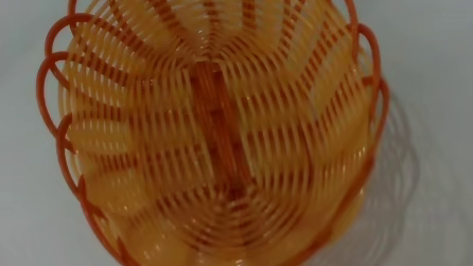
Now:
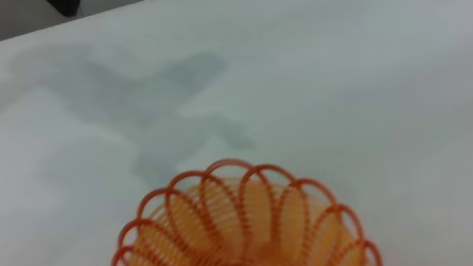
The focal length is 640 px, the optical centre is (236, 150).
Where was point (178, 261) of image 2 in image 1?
[131, 63]
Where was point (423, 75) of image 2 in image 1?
out of view
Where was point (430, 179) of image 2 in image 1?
out of view
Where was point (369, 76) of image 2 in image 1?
out of view
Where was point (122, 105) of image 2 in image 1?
out of view
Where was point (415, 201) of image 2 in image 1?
out of view
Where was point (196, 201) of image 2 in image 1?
out of view
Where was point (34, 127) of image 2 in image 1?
out of view
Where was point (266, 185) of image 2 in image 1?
out of view
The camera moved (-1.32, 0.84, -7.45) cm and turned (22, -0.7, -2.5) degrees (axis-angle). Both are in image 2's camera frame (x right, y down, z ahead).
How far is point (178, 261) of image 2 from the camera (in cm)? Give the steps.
Same point in image 1: (131, 63)
Lens distortion: small
Without the rotation = (131, 63) rotated by (-22, 0.7, 2.5) degrees = (135, 308)
Shift in y = 308 - 261 = 47 px
Pixels from centre = 308 - 150 = 158 px
Depth = (focal length * move down - pixels from centre * move ahead) / shift = (640 * 0.84 - 158 * (-7.45)) / 47 = (537.6 - (-1177.1)) / 47 = 1714.7 / 47 = 36.5 cm
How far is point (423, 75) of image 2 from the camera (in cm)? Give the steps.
Same point in image 1: out of view, so can't triangulate
Depth: about 57.3 cm
